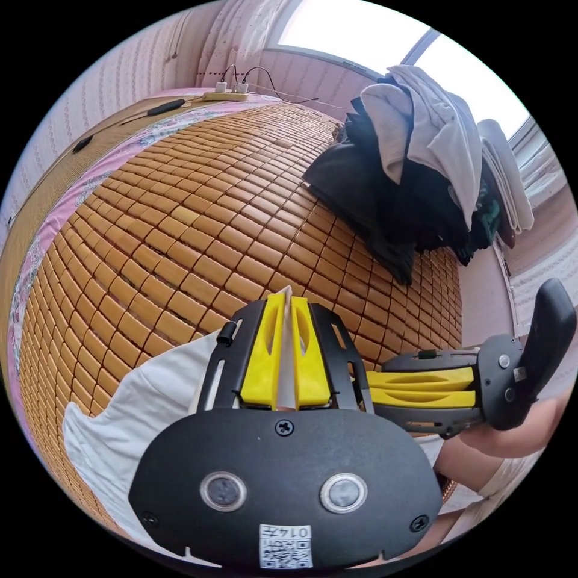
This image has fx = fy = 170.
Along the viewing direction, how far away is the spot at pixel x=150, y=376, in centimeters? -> Approximately 11.5 cm.
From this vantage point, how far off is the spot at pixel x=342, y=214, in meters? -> Depth: 0.250 m.
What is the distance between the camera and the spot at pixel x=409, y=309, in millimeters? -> Depth: 245 mm.
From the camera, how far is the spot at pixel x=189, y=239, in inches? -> It's roughly 7.0 in from the lens.
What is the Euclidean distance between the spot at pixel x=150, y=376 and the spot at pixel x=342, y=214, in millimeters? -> It's about 326 mm.
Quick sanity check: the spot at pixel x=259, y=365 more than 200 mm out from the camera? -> no
